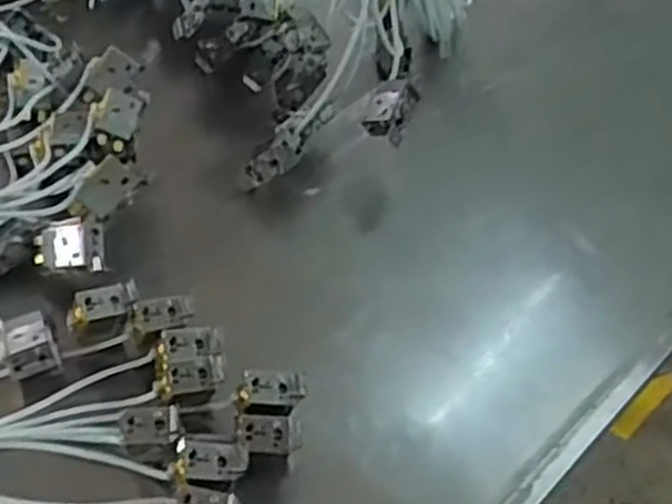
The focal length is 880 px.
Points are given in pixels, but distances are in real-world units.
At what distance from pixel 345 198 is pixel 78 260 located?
241 millimetres

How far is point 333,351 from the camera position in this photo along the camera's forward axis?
2.426 ft

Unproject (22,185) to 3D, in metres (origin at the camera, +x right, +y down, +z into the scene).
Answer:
(-0.255, -0.054, 0.706)

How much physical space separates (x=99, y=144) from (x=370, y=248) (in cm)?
24.2

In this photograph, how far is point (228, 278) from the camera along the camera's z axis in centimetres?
77.8

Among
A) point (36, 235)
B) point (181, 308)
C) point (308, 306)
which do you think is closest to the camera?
point (181, 308)

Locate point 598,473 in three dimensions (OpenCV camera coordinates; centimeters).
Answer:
(44.1, 37.3, 151.2)

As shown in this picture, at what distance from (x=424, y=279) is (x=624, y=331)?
0.517 ft

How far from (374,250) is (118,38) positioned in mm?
484

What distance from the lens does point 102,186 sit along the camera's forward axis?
2.199 feet

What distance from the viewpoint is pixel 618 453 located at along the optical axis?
5.060 ft

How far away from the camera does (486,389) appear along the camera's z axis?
0.675 metres

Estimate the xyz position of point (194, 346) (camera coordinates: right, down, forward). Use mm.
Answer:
(-93, 62, 579)

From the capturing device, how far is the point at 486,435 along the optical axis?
2.200 feet

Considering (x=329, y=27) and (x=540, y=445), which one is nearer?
(x=540, y=445)

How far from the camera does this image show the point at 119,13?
3.384ft

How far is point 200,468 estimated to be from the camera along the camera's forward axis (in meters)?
0.518

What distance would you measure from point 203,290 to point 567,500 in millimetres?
941

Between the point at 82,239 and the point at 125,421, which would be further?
the point at 82,239

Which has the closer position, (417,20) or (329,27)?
(329,27)

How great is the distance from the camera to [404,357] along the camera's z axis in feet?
2.338

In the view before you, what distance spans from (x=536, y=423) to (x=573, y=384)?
0.039 meters

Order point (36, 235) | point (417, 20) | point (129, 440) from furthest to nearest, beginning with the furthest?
1. point (417, 20)
2. point (36, 235)
3. point (129, 440)
